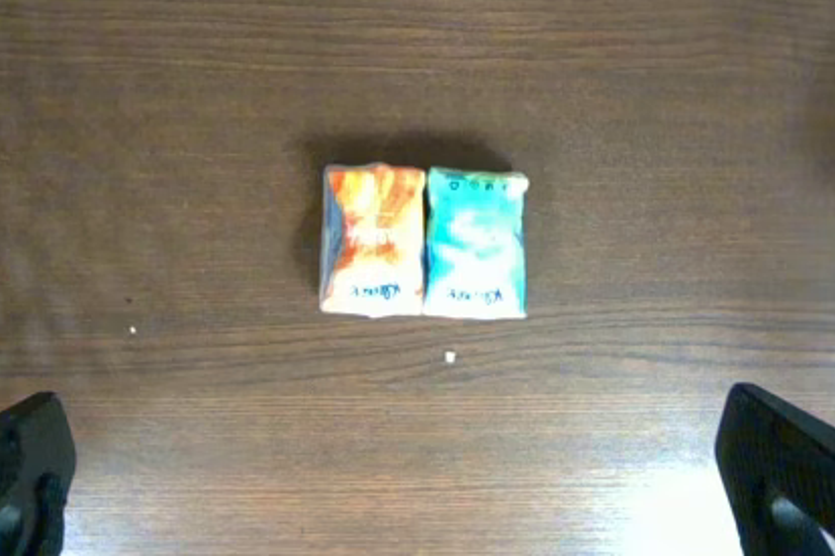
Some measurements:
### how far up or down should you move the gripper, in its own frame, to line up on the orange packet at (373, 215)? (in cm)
down: 8.2

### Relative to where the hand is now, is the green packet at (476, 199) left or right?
right

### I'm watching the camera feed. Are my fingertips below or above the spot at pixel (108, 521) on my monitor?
above

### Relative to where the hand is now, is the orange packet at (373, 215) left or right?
left

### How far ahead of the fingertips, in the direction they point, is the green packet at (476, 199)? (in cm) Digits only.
22.0

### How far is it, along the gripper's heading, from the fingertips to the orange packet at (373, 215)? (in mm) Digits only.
218

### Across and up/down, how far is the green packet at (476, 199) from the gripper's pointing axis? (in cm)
right: 3.8 and down: 7.3

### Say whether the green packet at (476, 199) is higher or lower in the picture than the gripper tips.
higher

